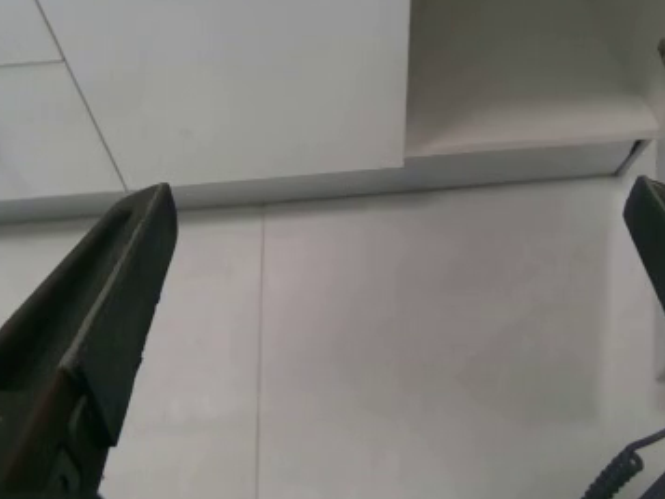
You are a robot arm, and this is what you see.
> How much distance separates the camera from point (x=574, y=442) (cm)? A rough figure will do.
About 73cm
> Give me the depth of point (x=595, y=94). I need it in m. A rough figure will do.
About 0.89m
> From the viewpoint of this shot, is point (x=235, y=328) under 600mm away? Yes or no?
No
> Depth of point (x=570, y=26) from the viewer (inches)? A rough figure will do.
About 39in
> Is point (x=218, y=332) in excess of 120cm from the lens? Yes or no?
No
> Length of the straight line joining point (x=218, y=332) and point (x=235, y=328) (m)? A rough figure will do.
About 0.02m
